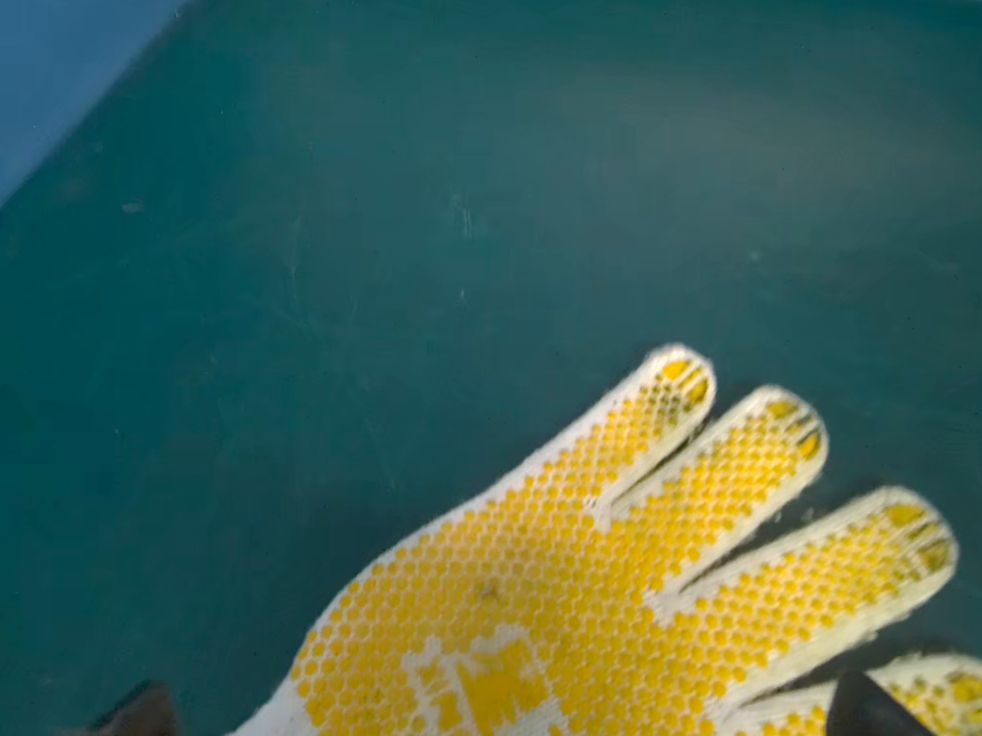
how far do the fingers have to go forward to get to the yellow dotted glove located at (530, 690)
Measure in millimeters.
41
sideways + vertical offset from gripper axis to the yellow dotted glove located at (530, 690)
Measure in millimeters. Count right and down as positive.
(7, 58)
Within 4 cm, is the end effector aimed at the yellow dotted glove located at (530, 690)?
no
